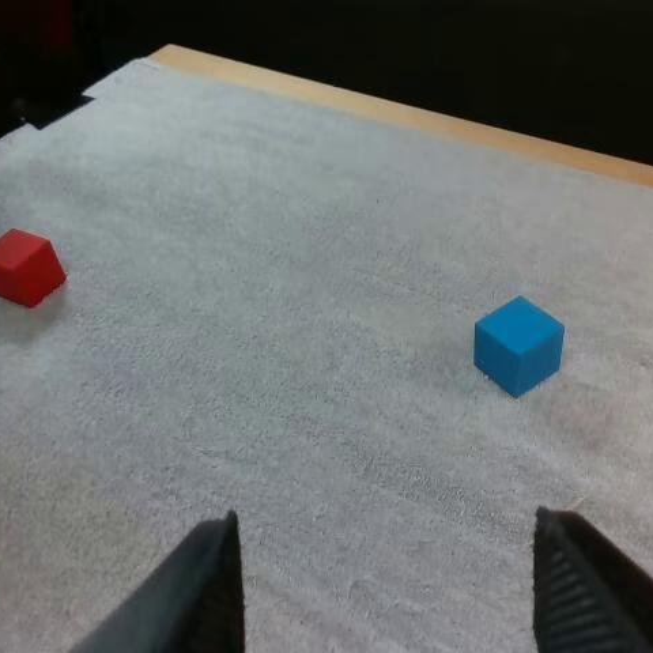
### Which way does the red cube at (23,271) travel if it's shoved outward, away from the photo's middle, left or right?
Left.

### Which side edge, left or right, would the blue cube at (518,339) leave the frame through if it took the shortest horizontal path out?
Right.

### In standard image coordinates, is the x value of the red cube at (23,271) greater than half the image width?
No.

